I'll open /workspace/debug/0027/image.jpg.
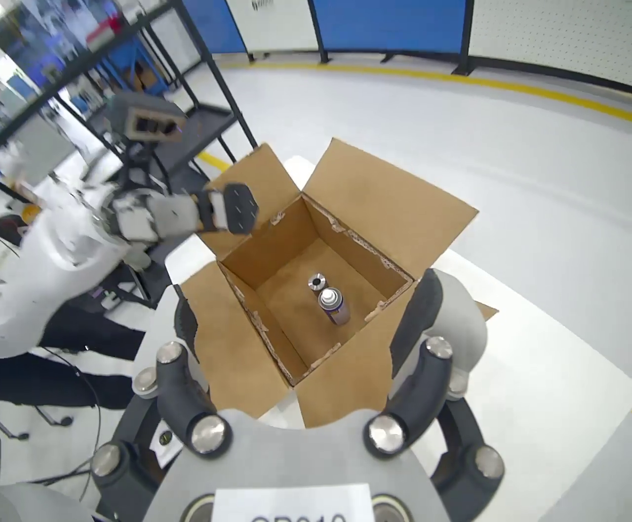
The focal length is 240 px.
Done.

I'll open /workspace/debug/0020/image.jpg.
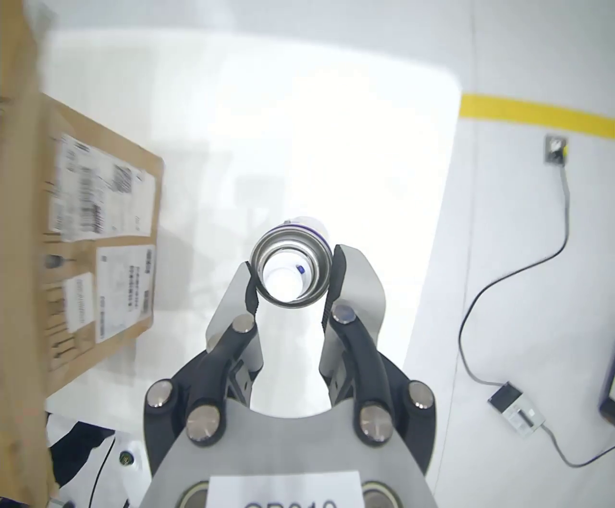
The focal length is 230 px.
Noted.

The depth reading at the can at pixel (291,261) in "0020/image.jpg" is 10.5 cm.
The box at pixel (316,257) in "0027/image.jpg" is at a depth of 58.4 cm.
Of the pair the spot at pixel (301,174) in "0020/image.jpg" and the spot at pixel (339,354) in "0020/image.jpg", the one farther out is the spot at pixel (301,174) in "0020/image.jpg".
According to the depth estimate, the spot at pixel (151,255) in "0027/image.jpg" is 111.8 cm from the camera.
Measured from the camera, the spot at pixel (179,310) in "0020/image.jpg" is 31.7 cm away.
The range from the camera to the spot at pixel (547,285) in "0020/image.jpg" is 85.8 cm.
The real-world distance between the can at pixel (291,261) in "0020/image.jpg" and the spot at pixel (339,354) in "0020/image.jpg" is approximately 4.4 cm.
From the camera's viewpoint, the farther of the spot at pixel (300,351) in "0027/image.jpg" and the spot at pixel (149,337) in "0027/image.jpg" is the spot at pixel (300,351) in "0027/image.jpg".
